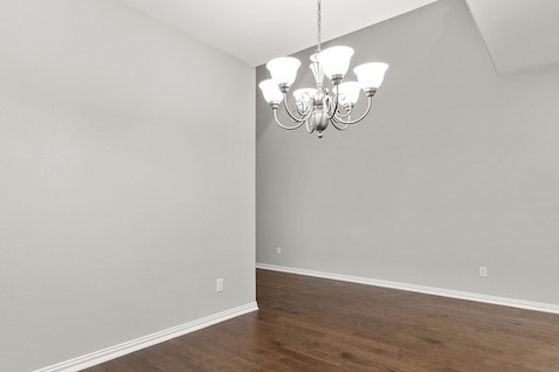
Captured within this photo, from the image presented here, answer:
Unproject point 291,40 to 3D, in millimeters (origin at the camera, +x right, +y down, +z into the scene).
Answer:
(102, -1338, 3275)

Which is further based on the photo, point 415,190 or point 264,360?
point 415,190

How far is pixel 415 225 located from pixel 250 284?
2461mm

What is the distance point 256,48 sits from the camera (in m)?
3.43

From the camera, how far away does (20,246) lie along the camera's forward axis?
2012 millimetres

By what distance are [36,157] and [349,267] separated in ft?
14.2

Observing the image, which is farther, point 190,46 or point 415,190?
point 415,190

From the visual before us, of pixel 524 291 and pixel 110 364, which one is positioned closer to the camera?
pixel 110 364

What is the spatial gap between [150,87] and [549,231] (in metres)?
4.36

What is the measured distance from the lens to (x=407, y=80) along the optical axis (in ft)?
15.8

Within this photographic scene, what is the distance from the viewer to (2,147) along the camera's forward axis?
1979mm

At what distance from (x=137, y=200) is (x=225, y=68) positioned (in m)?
1.66

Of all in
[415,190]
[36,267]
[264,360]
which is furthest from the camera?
[415,190]

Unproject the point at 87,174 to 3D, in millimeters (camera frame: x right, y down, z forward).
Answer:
(-1385, -77, 2364)

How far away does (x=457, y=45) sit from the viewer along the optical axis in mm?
4335

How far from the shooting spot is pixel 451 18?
164 inches

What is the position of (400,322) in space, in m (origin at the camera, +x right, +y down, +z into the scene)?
(1.20, 1.37, 3.41)

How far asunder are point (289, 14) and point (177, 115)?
125 cm

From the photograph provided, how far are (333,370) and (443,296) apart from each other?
8.78 feet

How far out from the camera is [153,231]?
278 centimetres

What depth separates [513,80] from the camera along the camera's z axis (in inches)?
164

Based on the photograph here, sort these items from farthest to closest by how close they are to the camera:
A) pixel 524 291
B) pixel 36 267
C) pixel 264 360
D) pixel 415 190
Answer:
pixel 415 190 > pixel 524 291 > pixel 264 360 > pixel 36 267

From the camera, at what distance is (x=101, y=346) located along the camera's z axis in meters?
2.37
